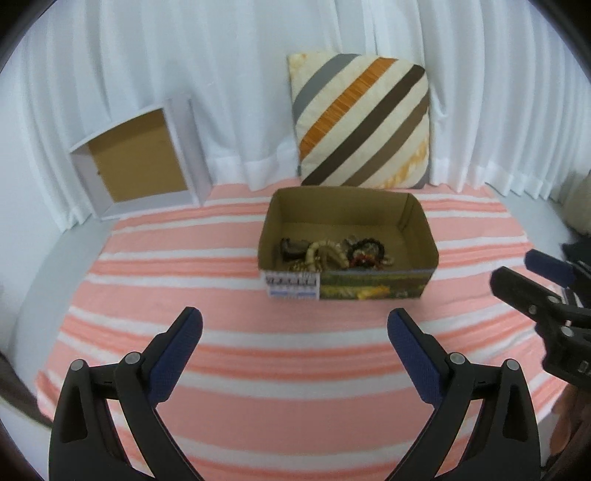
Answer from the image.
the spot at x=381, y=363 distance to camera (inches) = 11.2
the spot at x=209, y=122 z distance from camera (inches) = 21.2
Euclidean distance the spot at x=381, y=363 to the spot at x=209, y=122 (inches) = 26.7
